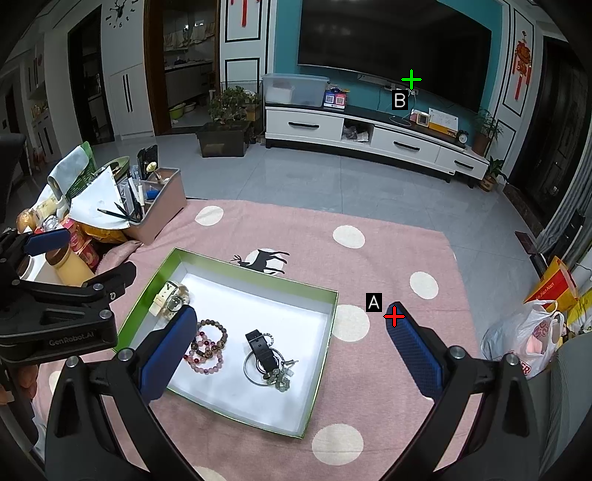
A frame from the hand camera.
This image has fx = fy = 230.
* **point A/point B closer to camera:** point A
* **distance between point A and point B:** 204.3 cm
